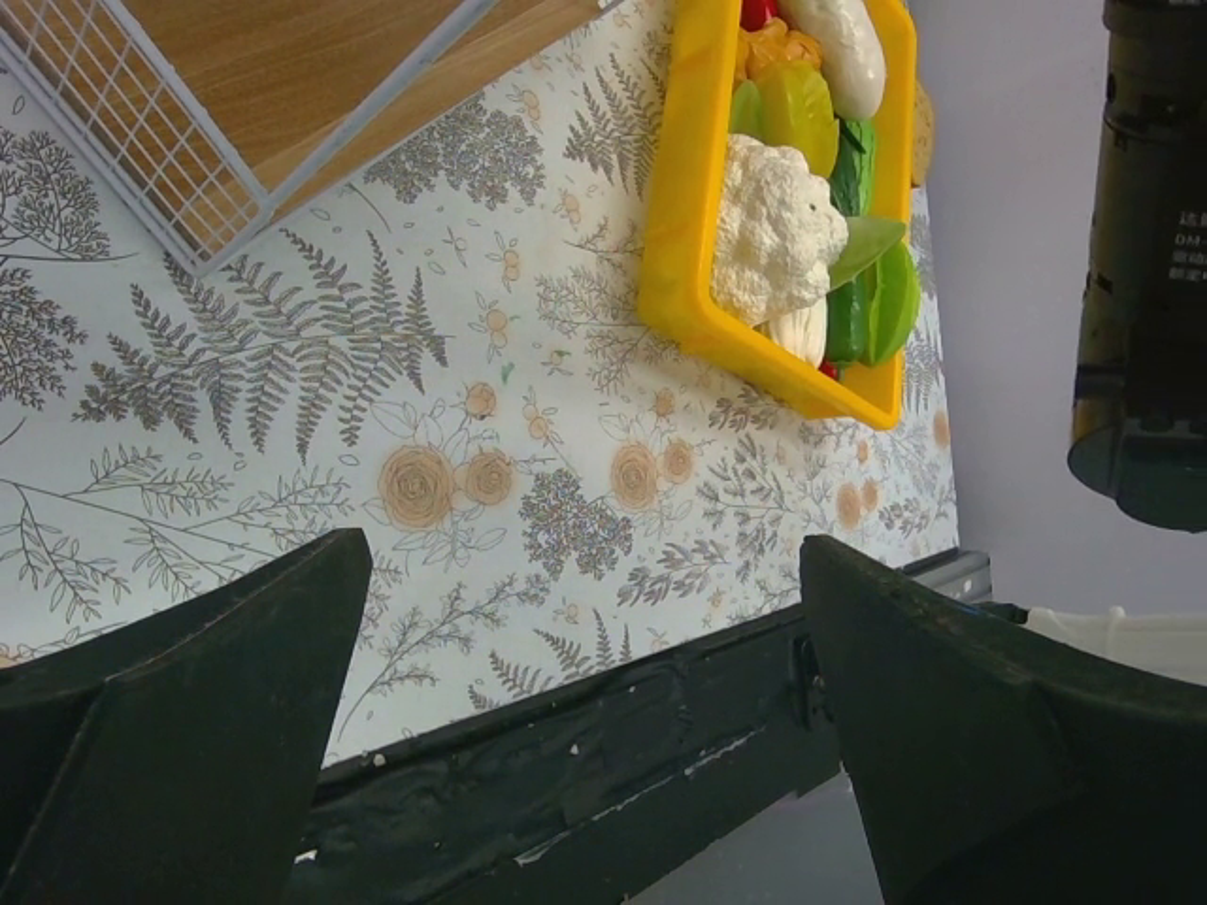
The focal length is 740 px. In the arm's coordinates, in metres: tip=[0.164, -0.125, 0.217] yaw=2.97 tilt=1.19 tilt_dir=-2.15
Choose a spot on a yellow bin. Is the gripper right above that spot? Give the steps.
Yellow bin: at (676, 306)
Spot straight below the gripper: (232, 555)
Gap right in the picture: about 0.212 m
Gap up in the picture: about 0.143 m
Picture right, in the arm's axes = (cos(yaw), sin(yaw)) = (cos(2.97), sin(2.97)) = (-0.985, 0.171)
Picture up, in the arm's axes = (-sin(yaw), cos(yaw)) = (-0.171, -0.985)
Move = gap right * picture right + gap up * picture up = 0.212 * (-0.985, 0.171) + 0.143 * (-0.171, -0.985) = (-0.233, -0.105) m
Goal = tip + move = (0.164, -0.125) + (-0.233, -0.105) = (-0.069, -0.230) m
Distance to move = sqrt((-0.233)^2 + (-0.105)^2) = 0.256 m
Lined up (within 0.02 m)? 0.256 >= 0.02, so no
